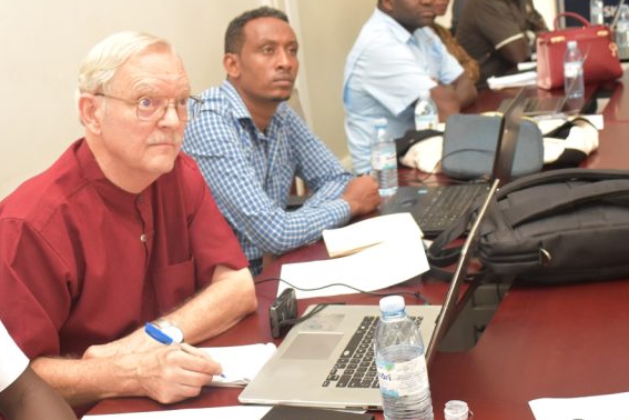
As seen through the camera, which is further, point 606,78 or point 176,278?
point 606,78

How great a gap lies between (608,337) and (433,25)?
371 centimetres

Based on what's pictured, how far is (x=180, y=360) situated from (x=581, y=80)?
2.93m

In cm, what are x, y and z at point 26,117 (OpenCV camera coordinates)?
(-92, -29, 290)

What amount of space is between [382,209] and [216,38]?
1721 millimetres

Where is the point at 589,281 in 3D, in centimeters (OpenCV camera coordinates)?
(55, 14, 192)

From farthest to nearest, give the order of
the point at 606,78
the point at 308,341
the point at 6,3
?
the point at 606,78 → the point at 6,3 → the point at 308,341

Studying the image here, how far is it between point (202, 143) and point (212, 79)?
1.51m

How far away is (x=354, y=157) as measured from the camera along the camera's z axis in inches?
170

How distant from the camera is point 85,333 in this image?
191cm

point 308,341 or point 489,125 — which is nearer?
point 308,341

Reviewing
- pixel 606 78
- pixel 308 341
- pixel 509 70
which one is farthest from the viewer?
pixel 509 70

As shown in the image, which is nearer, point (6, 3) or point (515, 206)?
point (515, 206)

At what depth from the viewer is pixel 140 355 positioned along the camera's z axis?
1.64 m

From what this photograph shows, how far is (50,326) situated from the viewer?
1.73 m

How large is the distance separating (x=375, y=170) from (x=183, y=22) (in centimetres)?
130

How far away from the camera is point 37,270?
1.77m

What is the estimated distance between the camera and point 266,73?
2904mm

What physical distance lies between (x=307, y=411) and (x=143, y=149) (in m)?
0.72

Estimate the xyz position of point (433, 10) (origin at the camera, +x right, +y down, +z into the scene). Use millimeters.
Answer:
(558, -943, 4476)

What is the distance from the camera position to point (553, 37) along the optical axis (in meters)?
4.19

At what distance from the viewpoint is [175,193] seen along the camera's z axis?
2.10m

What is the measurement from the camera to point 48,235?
1.79 meters
